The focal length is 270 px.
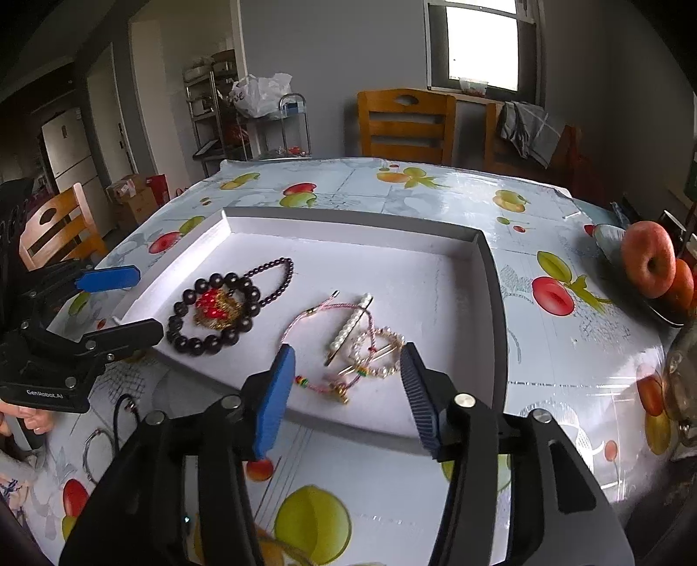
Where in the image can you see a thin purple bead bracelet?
(279,279)

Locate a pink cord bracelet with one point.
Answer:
(305, 320)

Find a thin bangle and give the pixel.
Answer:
[94, 453]

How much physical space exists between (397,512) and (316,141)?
1400mm

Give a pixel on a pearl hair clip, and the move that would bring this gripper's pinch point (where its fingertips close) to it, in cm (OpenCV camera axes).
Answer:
(349, 327), offset (0.2, -0.7, 6.2)

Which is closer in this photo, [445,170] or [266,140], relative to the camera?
[445,170]

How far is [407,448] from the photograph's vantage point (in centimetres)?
13.0

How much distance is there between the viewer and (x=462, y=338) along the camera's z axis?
0.594 feet

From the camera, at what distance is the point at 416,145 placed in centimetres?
105.4

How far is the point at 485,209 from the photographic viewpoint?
333 millimetres

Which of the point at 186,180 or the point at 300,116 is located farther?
the point at 186,180

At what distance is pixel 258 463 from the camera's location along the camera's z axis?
12.7 cm

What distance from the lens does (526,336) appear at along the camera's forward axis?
0.178 meters

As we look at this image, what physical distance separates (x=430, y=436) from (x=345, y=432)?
8.3cm

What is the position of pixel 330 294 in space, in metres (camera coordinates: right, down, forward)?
(-0.012, 0.008, 0.226)

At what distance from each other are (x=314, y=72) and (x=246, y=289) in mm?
1267

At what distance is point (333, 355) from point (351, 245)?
0.131 m

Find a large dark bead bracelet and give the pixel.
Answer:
(177, 325)

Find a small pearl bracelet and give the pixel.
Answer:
[386,370]

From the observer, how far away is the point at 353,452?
132 mm

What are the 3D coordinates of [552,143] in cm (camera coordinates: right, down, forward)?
(79.4, -54.4, 68.3)

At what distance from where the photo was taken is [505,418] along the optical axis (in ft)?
0.231

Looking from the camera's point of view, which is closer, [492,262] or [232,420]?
[232,420]
